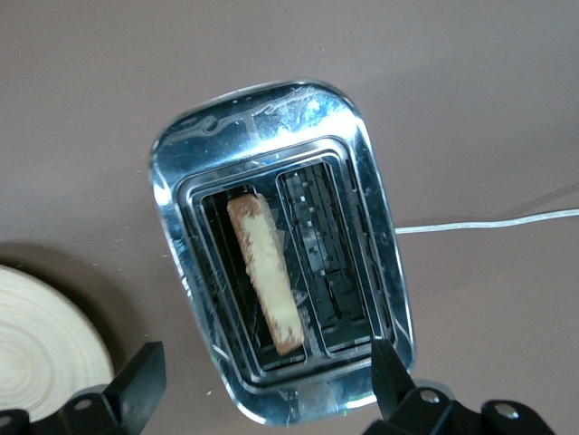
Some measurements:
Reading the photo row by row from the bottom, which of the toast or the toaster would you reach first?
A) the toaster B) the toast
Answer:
B
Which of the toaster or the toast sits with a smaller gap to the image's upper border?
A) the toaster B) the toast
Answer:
A
